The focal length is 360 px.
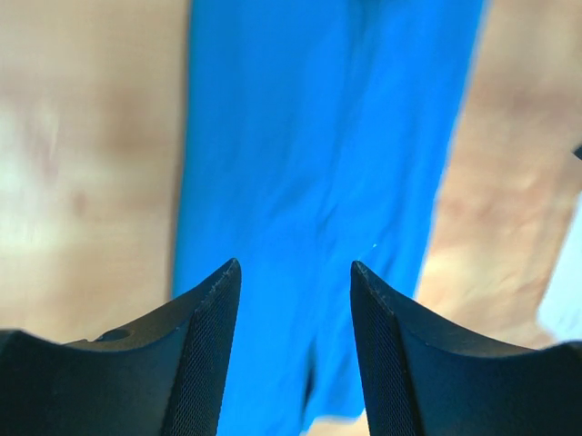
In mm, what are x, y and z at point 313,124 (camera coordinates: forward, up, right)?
(238, 64, 11)

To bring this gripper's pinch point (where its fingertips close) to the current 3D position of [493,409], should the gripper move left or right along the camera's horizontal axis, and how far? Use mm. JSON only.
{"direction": "right", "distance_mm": 27}

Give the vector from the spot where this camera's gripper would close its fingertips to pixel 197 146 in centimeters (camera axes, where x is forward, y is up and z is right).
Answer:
(5.7, 6.3, -5.7)

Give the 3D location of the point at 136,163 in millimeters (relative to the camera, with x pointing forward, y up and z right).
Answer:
(197, 32, -90)

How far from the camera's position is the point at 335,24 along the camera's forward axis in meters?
0.225

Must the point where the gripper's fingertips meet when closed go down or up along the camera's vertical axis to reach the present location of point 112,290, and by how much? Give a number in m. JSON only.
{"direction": "down", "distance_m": 0.021}

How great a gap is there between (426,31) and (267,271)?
21.3 cm

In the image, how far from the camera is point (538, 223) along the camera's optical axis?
16.69 inches

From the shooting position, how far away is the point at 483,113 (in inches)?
12.70

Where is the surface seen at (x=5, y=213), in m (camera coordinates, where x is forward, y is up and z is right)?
(0.175, 0.003, -0.146)

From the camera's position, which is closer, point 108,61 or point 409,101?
point 108,61

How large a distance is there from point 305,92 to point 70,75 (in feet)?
0.426

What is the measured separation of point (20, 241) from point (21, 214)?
1.4 centimetres

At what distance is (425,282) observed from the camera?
0.350 meters

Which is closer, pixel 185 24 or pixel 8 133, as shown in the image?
pixel 8 133

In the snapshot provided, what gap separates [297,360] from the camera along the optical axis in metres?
0.290

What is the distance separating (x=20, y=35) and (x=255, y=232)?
15.6 cm

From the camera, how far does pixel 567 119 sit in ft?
1.285

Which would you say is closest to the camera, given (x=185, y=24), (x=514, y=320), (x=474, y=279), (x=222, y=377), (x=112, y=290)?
(x=222, y=377)

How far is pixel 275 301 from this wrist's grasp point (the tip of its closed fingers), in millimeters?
123

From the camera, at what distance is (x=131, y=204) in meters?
0.202

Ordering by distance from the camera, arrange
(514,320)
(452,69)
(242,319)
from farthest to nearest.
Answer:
(514,320) > (452,69) > (242,319)

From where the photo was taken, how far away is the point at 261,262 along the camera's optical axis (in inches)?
9.78

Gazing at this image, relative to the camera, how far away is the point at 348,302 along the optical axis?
0.994 feet

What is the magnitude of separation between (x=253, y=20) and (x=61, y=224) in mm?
155

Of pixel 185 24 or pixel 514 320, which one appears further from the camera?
pixel 514 320

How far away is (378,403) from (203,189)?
157 millimetres
